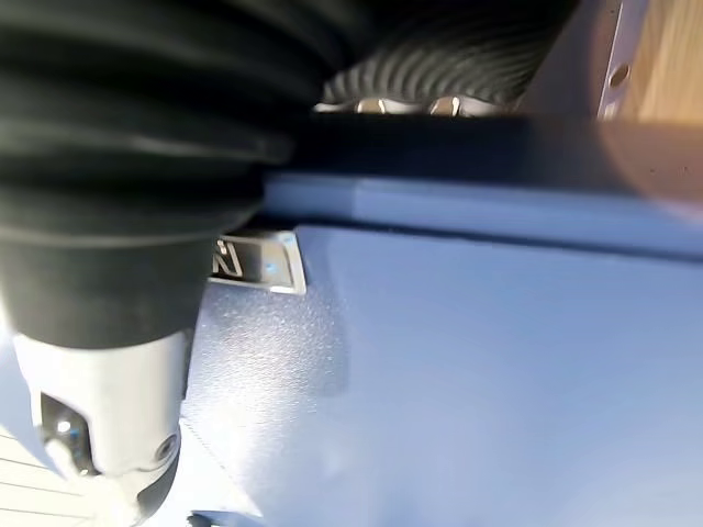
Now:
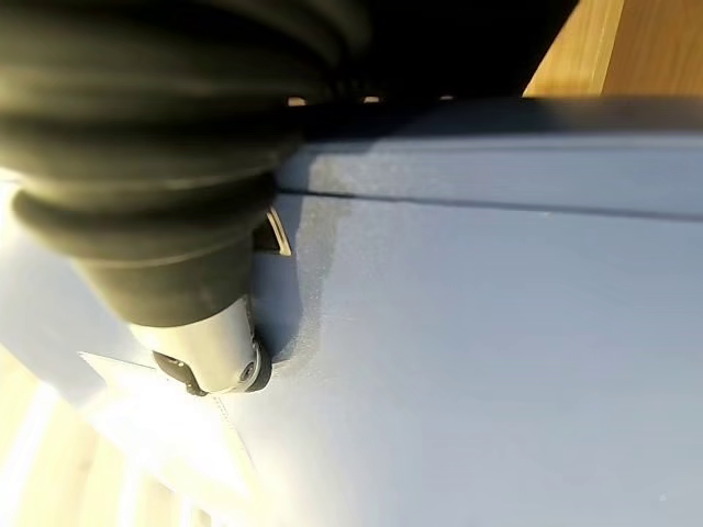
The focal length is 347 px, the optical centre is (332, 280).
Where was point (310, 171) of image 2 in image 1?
moved
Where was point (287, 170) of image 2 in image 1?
moved
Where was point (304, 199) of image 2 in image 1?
moved
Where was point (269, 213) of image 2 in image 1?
moved
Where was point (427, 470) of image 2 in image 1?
out of view
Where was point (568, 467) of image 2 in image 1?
out of view
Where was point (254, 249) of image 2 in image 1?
moved
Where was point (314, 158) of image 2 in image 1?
moved
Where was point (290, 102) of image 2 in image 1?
moved
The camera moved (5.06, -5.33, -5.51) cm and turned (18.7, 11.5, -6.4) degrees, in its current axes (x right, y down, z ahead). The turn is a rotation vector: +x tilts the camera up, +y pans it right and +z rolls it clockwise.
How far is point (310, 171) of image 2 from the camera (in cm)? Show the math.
In image 1: it moved, so can't triangulate
Depth ≈ 6.6 cm
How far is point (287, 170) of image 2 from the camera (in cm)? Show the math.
In image 1: it moved, so can't triangulate
Depth ≈ 6.7 cm
